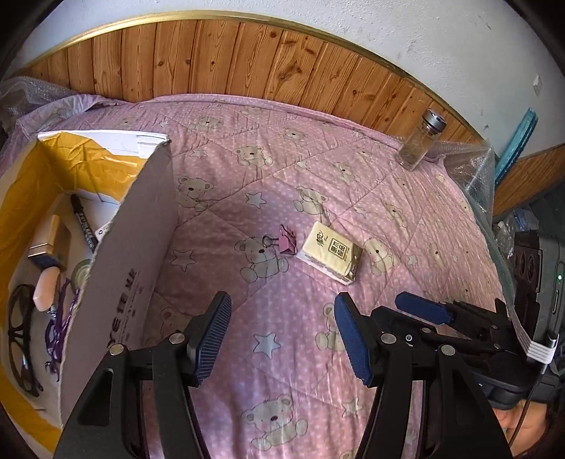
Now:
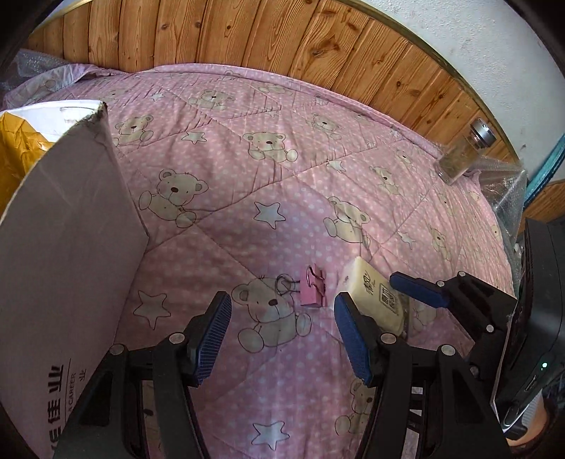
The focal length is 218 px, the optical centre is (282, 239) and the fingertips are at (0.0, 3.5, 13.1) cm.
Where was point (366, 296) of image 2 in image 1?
[316, 247]
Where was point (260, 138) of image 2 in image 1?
[245, 151]
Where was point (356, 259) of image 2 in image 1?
[315, 223]
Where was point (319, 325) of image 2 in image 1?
[294, 265]
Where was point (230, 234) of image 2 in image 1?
[230, 213]
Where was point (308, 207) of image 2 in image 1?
[281, 194]
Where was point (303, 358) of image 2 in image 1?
[285, 286]
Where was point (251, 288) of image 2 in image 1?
[247, 243]
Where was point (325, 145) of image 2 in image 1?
[294, 151]
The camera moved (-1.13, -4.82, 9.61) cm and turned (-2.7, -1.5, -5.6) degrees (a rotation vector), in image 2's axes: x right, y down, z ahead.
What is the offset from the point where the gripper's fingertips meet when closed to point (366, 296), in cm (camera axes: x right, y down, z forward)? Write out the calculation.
Same point in image 1: (316, 247)
Lens distortion: too large to triangulate
Estimated depth ≈ 15.7 cm
Right of the camera ≈ 6.6 cm
Down from the camera ≈ 4.5 cm
From the fingertips = (right, down, depth) − fingertips = (6.6, 4.5, 15.7) − (0.0, 3.5, 13.1) = (6.6, 1.0, 2.6) cm
Is that point where the fingertips would close? no
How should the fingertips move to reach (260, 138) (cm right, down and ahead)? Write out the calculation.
Same point in image 1: (245, 151)
Lens distortion: small
Corrected for the turn = (245, 151) rotated by (2.7, 1.5, 5.6) degrees = (260, 136)
Parallax in y = 136 − 138 = -2 px, too small to triangulate
Estimated depth ≈ 24.3 cm
Right of the camera ≈ -2.7 cm
Down from the camera ≈ -12.2 cm
From the fingertips = (right, down, depth) − fingertips = (-2.7, -12.2, 24.3) − (0.0, 3.5, 13.1) = (-2.7, -15.7, 11.2) cm
Is that point where the fingertips would close? no
